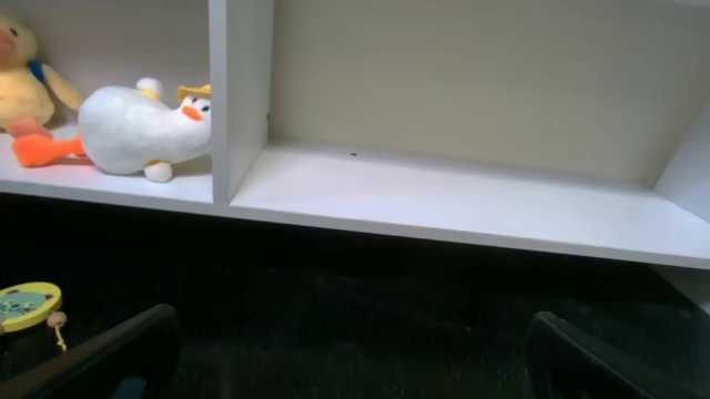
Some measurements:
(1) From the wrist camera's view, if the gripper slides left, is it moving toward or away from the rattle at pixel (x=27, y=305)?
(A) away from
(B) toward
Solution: (B) toward
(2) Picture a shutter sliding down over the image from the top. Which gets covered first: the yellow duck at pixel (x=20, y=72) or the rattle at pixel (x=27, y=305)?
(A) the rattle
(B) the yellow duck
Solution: (B) the yellow duck
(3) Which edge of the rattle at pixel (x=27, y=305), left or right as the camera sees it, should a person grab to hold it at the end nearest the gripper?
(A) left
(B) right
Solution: (B) right
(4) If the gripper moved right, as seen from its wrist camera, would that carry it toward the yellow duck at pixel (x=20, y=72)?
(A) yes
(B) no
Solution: (B) no
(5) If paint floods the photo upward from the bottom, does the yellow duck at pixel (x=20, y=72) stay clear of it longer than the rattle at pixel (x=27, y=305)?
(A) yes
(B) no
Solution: (A) yes
